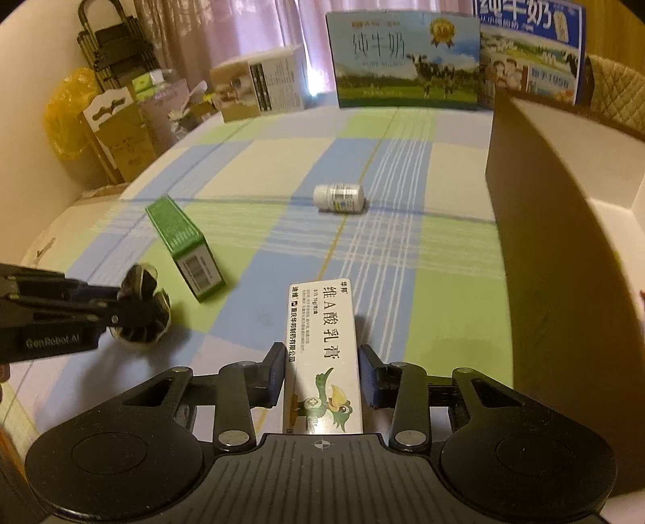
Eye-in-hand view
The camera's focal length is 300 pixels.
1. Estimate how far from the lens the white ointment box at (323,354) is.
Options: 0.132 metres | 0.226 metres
0.132 metres
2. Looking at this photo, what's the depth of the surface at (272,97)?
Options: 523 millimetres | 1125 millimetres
523 millimetres
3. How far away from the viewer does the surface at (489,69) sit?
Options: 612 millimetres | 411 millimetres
411 millimetres
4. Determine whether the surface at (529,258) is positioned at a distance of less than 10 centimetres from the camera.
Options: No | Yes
No
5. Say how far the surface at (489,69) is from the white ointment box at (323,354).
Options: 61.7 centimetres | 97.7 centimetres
61.7 centimetres
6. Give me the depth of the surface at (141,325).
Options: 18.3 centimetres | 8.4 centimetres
18.3 centimetres
